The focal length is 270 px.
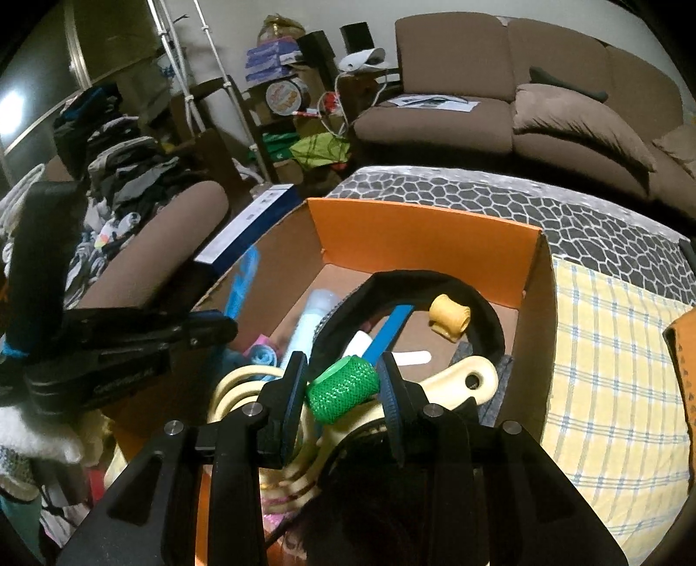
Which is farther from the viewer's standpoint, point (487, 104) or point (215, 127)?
point (215, 127)

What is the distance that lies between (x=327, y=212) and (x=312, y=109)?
122.4cm

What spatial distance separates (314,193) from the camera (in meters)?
1.325

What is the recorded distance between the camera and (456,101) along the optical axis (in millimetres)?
805

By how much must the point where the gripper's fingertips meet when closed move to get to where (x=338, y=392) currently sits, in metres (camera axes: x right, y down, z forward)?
(-0.003, 0.006, -0.023)

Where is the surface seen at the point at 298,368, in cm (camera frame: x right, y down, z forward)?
(-1.8, 3.3, 10.7)

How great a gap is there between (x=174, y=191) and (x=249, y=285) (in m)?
0.729

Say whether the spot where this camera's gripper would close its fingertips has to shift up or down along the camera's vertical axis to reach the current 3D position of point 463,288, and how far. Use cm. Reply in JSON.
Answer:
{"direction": "up", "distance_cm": 3.7}

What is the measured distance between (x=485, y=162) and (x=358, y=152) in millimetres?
530

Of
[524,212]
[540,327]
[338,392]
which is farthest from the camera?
[524,212]

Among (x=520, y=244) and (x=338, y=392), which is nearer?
(x=338, y=392)

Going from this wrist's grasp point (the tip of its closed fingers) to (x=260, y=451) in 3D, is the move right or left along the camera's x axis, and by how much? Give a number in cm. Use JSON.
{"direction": "left", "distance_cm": 2.5}

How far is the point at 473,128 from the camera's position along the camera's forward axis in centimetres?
68.3

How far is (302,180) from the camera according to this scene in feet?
4.819

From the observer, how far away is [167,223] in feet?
2.126

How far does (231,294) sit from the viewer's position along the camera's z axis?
228 millimetres

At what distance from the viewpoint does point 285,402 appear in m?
0.085

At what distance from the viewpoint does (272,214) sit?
815mm

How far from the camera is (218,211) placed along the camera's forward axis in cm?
75.0

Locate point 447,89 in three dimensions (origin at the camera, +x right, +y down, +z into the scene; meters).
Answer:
(0.535, -1.013, 0.997)

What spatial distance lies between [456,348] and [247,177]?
1.117m

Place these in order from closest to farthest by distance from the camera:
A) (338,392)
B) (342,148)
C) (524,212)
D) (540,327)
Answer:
(338,392)
(540,327)
(524,212)
(342,148)

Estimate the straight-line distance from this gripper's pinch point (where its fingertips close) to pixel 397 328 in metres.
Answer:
0.106

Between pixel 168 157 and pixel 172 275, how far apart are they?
42.4cm

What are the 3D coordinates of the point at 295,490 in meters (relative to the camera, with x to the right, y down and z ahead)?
(-0.025, 0.108, 0.113)

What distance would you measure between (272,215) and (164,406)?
0.735 m
